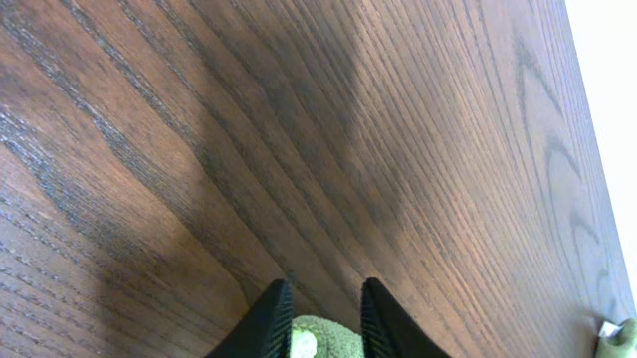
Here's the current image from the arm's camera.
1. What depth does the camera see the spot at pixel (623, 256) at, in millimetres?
469 mm.
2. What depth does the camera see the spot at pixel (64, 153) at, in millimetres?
83 mm.
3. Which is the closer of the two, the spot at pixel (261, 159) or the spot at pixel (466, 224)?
The spot at pixel (261, 159).
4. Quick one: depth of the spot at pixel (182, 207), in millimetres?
102 mm.
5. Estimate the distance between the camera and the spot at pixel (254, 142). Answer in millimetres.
115 mm.
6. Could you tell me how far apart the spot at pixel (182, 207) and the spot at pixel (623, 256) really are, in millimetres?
618 mm.
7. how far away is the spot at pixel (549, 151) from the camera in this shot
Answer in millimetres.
275 mm.
